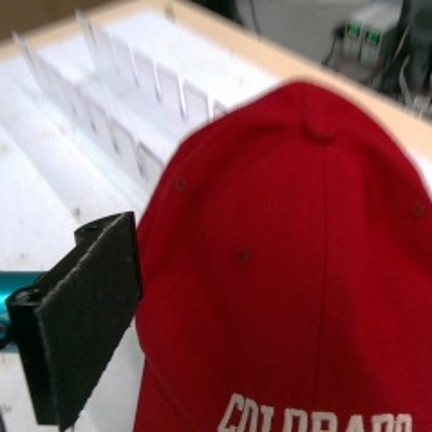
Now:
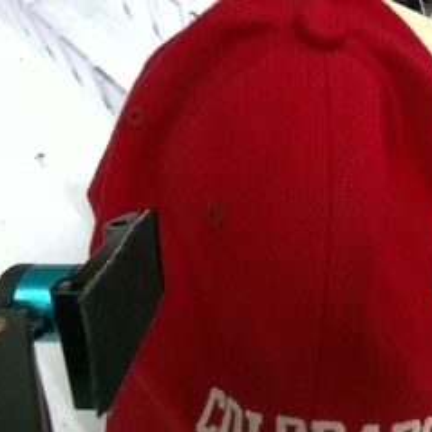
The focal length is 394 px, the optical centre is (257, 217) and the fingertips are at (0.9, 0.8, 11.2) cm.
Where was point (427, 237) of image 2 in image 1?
[399, 281]
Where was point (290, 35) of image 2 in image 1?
[297, 133]
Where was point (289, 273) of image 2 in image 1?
[297, 301]
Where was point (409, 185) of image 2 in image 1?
[384, 244]
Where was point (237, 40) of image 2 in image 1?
[260, 134]
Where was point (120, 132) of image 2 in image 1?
[167, 195]
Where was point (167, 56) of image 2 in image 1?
[207, 142]
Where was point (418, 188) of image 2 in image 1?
[391, 247]
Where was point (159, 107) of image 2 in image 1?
[200, 178]
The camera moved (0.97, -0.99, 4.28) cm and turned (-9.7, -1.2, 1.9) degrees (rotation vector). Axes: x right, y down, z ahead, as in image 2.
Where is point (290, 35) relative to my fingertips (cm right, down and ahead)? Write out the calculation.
Same point in image 1: (297, 133)
Lens distortion: small
Corrected for the turn = (297, 133) rotated by (9.7, 1.2, -1.9) degrees = (304, 58)
Parallax in y = 58 - 35 = 23 px
Pixels from centre = 58 - 217 = -159 px
Depth = (focal length * move down - pixels from centre * move ahead) / parallax = (394 * (-0.99) - (-159) * 4.28) / 23 = (-390.06 - (-680.52)) / 23 = 290.46 / 23 = 12.6 cm
Right of the camera = (x - centre x) * depth / focal length = (290 - 257) * 12.6 / 394 = 1.1 cm
Down from the camera = (y - centre y) * depth / focal length = (35 - 217) * 12.6 / 394 = -5.8 cm
Offset = (right, down, depth) - fingertips = (1.1, -5.8, 12.6) - (0.9, 0.8, 11.2) = (0.2, -6.6, 1.4) cm
Between the fingers? no
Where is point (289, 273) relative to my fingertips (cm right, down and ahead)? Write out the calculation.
Same point in image 1: (297, 301)
Lens distortion: small
Corrected for the turn = (297, 301) rotated by (9.7, 1.2, -1.9) degrees = (306, 232)
Parallax in y = 232 - 273 = -41 px
Pixels from centre = 232 - 217 = 15 px
Depth = (focal length * move down - pixels from centre * move ahead) / parallax = (394 * (-0.99) - 15 * 4.28) / (-41) = (-390.06 - 64.2) / (-41) = -454.26 / (-41) = 11.1 cm
Right of the camera = (x - centre x) * depth / focal length = (289 - 257) * 11.1 / 394 = 0.9 cm
Down from the camera = (y - centre y) * depth / focal length = (273 - 217) * 11.1 / 394 = 1.6 cm
Offset = (right, down, depth) - fingertips = (0.9, 1.6, 11.1) - (0.9, 0.8, 11.2) = (0.0, 0.8, -0.1) cm
Between the fingers? yes
